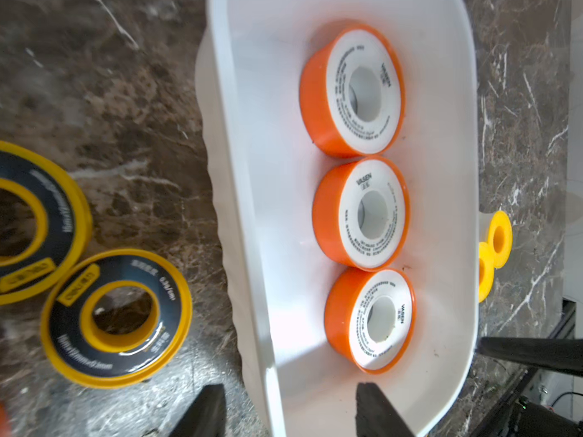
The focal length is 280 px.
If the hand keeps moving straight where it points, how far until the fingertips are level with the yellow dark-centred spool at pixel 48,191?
3.9 cm.
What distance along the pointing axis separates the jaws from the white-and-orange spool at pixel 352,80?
13.6 cm.
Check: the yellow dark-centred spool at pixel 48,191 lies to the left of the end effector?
Yes.
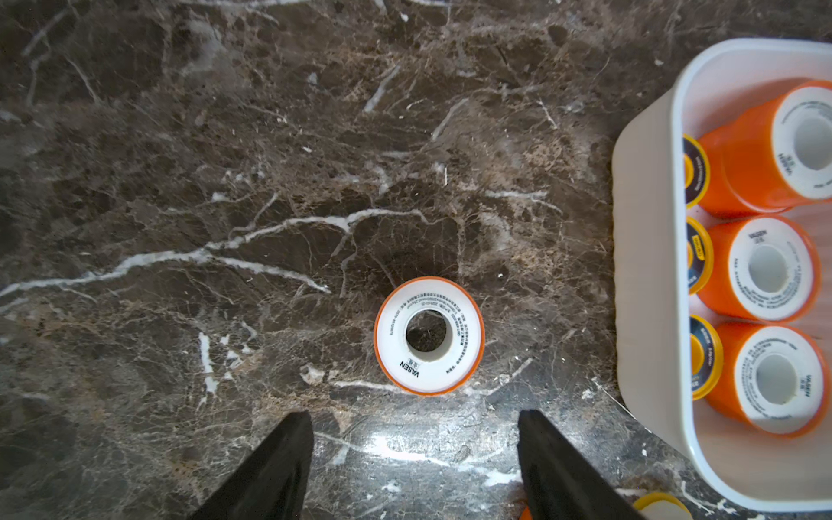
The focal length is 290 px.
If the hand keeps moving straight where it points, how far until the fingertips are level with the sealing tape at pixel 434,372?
7.5 cm.
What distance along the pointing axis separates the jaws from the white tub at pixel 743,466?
4.3 cm.
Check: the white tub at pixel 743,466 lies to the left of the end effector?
No.
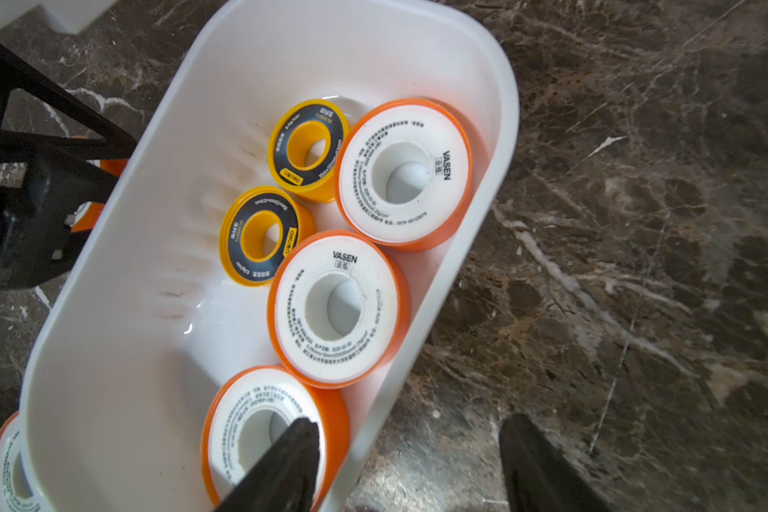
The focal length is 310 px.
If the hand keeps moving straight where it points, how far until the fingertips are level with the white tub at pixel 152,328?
8.7 cm.
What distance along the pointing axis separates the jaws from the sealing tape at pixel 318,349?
5.2 cm.
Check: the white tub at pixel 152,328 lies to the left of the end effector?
Yes.
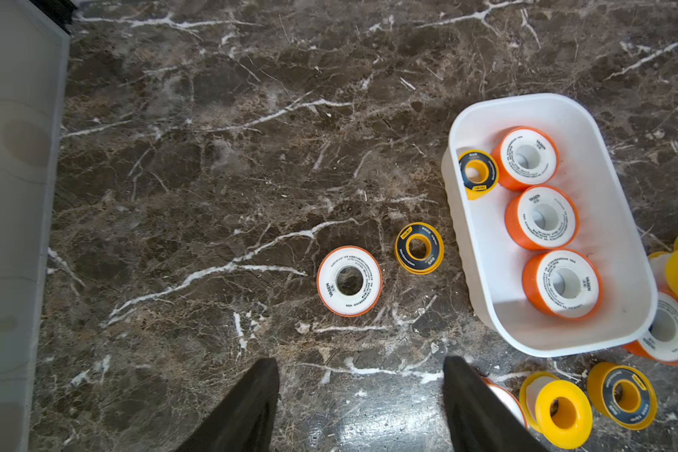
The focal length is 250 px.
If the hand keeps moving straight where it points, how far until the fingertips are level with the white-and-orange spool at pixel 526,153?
25.5 cm.
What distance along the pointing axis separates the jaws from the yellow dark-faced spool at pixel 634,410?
8.9 cm.
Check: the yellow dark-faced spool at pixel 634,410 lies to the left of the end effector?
No.
